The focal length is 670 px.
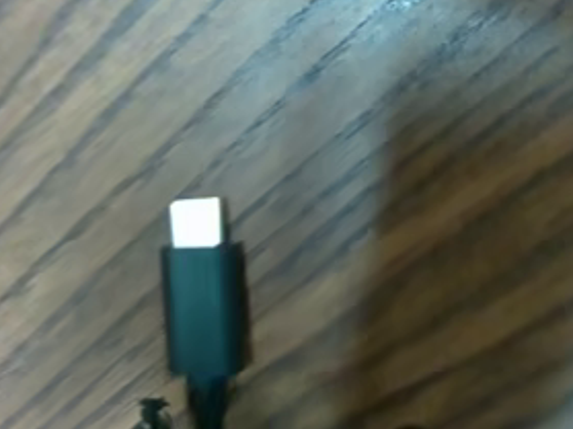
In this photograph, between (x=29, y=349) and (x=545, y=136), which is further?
(x=29, y=349)

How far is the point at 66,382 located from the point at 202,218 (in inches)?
1.57

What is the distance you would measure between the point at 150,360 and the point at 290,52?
0.06 m

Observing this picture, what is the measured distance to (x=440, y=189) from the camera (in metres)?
0.10

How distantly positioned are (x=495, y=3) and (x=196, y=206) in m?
0.05

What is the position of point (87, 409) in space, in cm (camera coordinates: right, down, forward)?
(-3.5, 3.4, 11.7)

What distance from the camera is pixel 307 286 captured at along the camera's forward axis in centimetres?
10.5

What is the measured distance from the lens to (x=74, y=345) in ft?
0.38

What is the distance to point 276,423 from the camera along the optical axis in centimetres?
11.0

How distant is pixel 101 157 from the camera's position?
110mm

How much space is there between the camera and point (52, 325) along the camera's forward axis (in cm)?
11.6

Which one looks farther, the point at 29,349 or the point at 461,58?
the point at 29,349

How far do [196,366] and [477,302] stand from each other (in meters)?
0.04

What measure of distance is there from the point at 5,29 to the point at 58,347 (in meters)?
0.06

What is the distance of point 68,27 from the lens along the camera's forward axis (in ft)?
0.35

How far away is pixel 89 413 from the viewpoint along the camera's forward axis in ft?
0.38

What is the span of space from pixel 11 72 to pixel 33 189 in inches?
0.78

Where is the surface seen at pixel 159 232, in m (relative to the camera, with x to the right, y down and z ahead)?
(-0.021, 0.003, 0.109)

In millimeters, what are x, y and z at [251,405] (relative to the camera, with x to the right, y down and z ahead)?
(-6, 32, 110)

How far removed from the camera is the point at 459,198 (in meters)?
0.10
